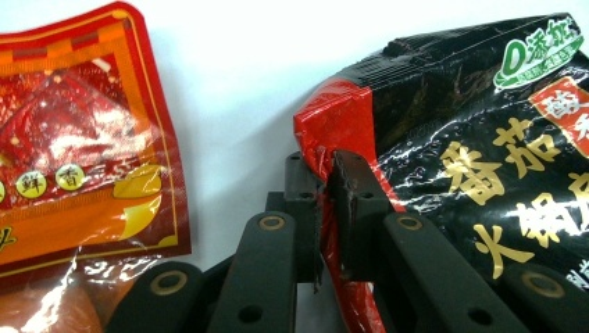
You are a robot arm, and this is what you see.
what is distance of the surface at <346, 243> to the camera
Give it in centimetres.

7.6 centimetres

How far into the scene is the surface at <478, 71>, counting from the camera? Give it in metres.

0.106 metres

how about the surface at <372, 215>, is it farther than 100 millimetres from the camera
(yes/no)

No

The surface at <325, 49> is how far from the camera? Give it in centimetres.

13.9 centimetres

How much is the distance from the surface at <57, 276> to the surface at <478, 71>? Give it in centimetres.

15.0 centimetres

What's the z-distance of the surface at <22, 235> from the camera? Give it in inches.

3.6 inches

